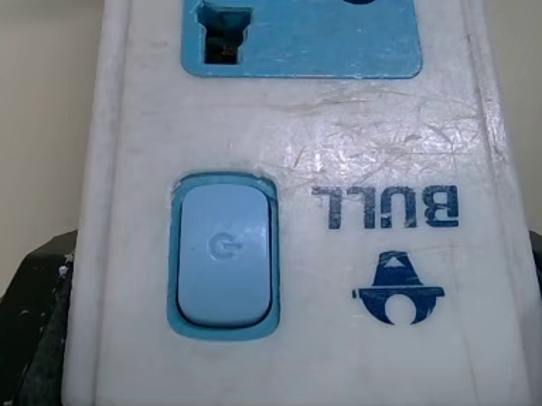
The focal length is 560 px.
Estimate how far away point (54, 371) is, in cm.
6.5
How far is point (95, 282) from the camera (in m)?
0.067
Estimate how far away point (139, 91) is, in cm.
7.6
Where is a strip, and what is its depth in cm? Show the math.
Pixel: (304, 136)
Opposite edges: (89, 137), (505, 137)
Apparent size = 505 - 89 = 416 px
Actual size ≈ 5.4 cm
Distance = focal length × actual size / apparent size = 560 × 5.4 / 416 = 7.3 cm
